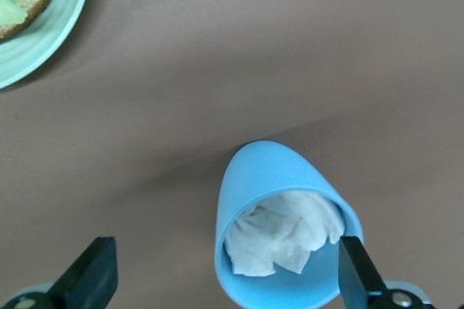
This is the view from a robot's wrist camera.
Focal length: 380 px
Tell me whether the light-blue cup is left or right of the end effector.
For the light-blue cup, it's right.
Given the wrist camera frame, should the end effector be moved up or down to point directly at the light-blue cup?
Move the hand up.
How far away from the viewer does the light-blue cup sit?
About 9 in from the camera.
